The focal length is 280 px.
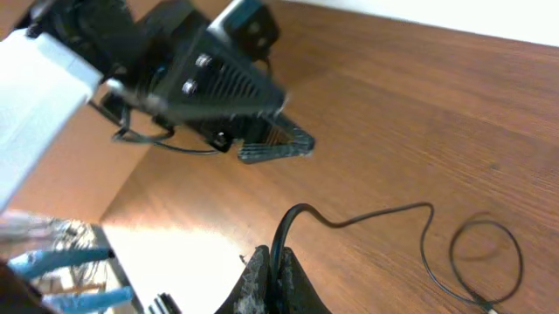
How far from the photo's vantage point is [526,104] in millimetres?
413

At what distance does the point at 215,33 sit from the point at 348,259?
39.0 centimetres

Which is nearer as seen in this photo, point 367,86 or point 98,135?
point 367,86

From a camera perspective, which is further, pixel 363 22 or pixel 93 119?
pixel 93 119

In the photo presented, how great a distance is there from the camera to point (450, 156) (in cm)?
43.5

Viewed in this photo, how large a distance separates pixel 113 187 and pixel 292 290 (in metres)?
0.867

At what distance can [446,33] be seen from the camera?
20.25 inches

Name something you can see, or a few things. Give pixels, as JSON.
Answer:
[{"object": "cable", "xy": [383, 212]}]

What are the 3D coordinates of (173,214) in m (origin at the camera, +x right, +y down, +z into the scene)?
(-0.246, 0.137, 0.672)

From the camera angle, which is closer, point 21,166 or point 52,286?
point 21,166

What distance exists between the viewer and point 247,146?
0.282 meters

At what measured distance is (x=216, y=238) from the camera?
587mm

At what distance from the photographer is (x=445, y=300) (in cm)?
37.2

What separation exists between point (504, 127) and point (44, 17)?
0.544 metres

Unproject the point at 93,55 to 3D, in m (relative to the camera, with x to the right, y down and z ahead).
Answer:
(-0.141, -0.077, 0.215)

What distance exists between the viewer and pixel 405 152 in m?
0.470

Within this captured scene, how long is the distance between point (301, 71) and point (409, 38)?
0.227 metres

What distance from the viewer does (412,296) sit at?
391 millimetres
